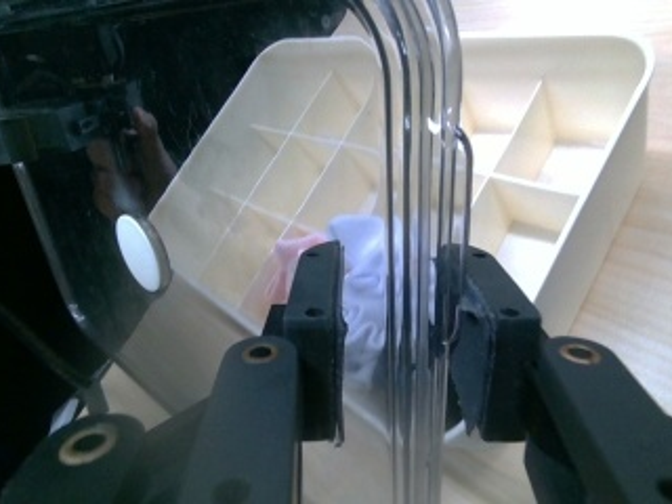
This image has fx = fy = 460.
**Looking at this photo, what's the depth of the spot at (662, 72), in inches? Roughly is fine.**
10

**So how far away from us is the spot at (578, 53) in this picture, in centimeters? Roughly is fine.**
21

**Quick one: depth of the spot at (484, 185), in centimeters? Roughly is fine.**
23

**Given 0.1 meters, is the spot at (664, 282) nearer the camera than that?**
no

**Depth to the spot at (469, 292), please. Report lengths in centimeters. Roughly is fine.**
9

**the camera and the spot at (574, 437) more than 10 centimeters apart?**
no

